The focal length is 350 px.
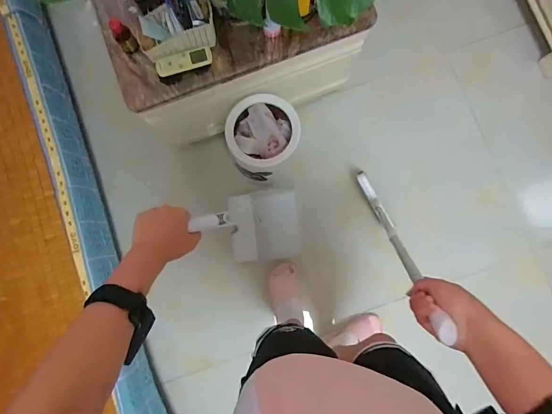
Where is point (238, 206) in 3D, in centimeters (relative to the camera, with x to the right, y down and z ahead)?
(-13.3, -0.3, 119.6)

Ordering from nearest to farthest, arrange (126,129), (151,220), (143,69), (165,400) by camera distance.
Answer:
(151,220) < (143,69) < (165,400) < (126,129)

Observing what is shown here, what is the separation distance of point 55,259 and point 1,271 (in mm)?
167

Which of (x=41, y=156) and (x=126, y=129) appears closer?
(x=41, y=156)

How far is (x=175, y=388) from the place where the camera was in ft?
3.971

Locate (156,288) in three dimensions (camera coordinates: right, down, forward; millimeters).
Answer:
(-425, 290, 1212)

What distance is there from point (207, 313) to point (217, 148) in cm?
75.7

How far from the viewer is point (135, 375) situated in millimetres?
1033

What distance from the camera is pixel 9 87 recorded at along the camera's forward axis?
107.1 centimetres

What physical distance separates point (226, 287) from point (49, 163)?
0.722 metres

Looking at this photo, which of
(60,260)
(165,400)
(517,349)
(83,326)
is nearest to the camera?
(83,326)

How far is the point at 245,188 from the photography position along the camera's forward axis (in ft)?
5.542

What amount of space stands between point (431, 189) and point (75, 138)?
1534mm

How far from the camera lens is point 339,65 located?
3.931 ft

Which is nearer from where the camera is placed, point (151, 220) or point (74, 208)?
point (151, 220)

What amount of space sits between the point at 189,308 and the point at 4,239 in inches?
24.77

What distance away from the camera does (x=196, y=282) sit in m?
1.271

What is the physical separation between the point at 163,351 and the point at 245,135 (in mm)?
809

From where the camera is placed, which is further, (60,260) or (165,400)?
(165,400)

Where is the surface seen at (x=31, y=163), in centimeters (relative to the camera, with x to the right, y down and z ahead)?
(-76.3, -13.6, 103.1)

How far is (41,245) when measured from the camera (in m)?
1.018

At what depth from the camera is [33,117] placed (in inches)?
41.06

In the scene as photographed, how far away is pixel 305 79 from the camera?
1223 millimetres
